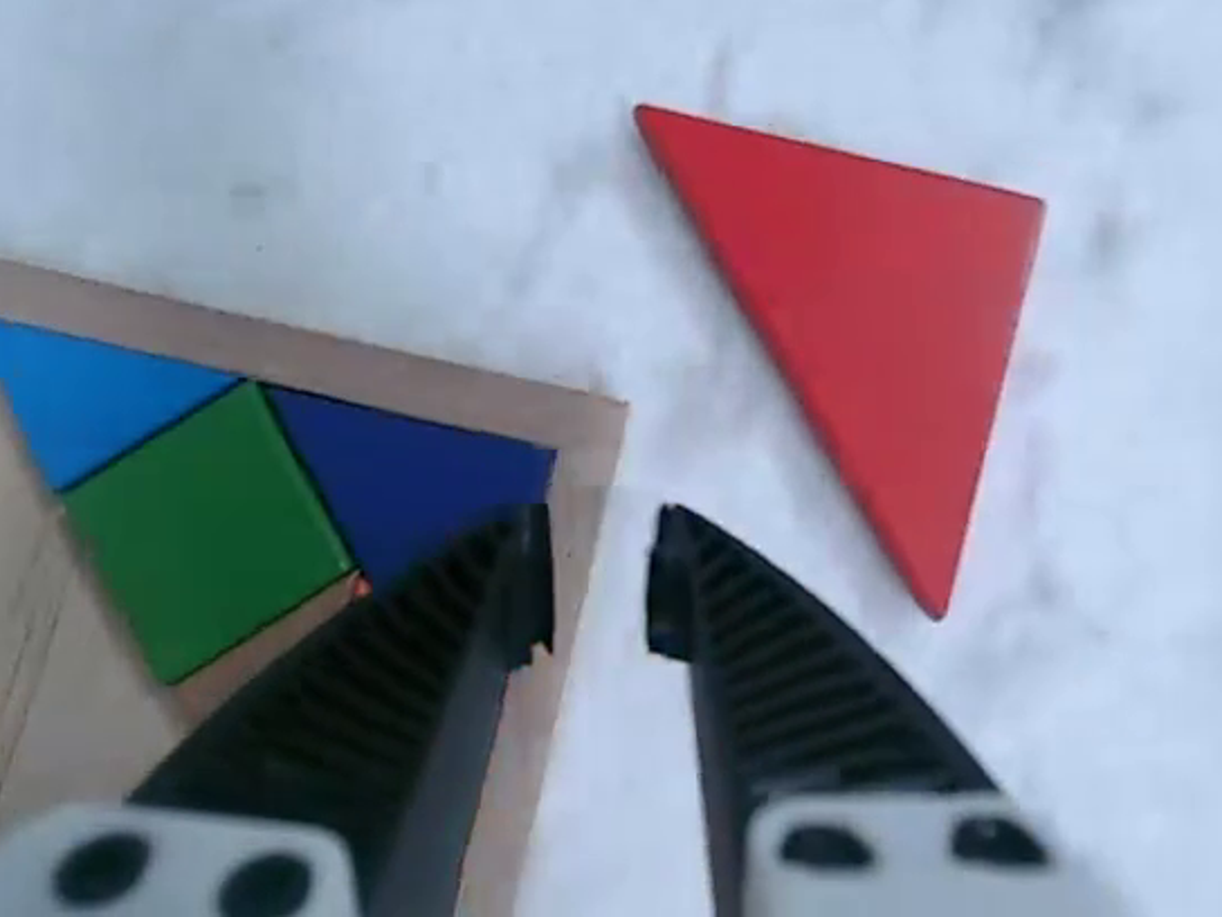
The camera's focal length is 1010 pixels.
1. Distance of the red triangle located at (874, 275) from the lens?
16.9 cm
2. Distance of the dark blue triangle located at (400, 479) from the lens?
16.5 cm
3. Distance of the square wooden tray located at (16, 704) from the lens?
17.1 cm
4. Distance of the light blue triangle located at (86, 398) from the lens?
16.9 cm
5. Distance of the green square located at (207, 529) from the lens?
16.5 cm
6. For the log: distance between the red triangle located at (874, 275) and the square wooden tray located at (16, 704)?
16.1 cm
